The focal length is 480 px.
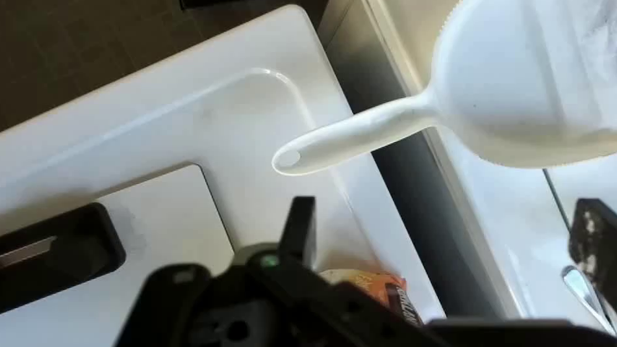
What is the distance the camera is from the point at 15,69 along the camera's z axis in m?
1.288

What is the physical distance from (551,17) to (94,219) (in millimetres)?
441

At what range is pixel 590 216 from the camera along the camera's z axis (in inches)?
5.51

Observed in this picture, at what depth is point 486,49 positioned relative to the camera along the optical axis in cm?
42.8

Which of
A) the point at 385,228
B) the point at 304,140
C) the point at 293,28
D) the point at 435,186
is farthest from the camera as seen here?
the point at 435,186

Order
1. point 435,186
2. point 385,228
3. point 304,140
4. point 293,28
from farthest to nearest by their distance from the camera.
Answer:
point 435,186 → point 385,228 → point 293,28 → point 304,140

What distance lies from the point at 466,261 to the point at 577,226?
0.375 metres

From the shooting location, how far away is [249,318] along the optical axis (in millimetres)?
114

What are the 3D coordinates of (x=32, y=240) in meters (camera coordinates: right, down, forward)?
(-0.222, 0.054, 0.412)

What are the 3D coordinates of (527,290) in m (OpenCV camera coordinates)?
(0.220, 0.118, 0.463)

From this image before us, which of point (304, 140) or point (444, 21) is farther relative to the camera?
point (444, 21)

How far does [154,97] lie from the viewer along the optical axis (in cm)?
42.0

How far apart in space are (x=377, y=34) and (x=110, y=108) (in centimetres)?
24.7

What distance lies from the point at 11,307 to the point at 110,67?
39.17 inches

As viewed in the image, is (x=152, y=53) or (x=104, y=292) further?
(x=152, y=53)

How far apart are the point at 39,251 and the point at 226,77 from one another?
0.688 ft

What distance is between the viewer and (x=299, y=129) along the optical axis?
0.431 meters

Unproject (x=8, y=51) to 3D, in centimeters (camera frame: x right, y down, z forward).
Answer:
(-75.8, -31.3, 128.2)

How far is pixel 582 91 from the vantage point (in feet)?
1.408

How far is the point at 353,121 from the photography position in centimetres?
36.3

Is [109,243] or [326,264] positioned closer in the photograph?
[109,243]

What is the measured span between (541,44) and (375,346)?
0.429 meters

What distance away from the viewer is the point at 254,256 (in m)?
0.119
